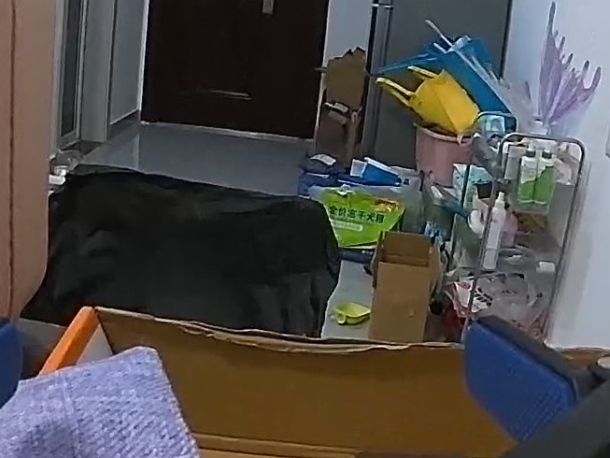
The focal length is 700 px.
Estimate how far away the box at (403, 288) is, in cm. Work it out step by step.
Physical size ≈ 17.9 cm
Opposite edges: (373, 287), (434, 290)
Size in the image = √((434 − 373)² + (290 − 287)²) = 61 px
Distance from the camera = focal length × physical size / size in the image = 700 × 17.9 / 61 = 205.4 cm
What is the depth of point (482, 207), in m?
1.930
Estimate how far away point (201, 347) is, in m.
0.312
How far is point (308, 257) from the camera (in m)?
1.058
